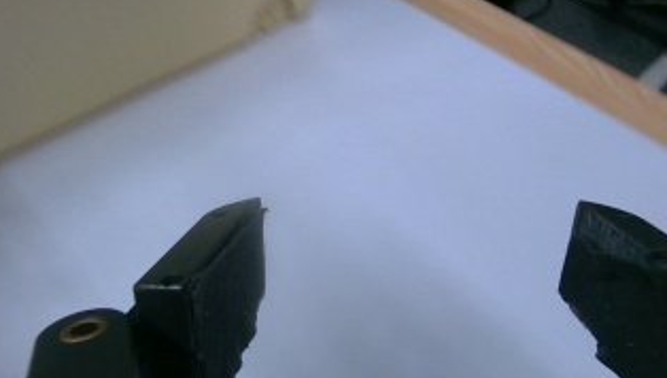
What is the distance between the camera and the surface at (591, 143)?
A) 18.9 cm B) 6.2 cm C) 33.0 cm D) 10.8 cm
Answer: C) 33.0 cm
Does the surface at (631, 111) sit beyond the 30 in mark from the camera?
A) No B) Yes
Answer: A) No
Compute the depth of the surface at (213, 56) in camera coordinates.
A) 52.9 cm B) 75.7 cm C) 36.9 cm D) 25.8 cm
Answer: C) 36.9 cm
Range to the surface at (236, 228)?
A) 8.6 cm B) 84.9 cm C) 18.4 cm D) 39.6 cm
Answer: A) 8.6 cm
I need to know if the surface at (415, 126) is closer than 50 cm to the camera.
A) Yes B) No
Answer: A) Yes
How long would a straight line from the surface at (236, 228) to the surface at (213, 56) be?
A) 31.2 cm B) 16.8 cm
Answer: A) 31.2 cm
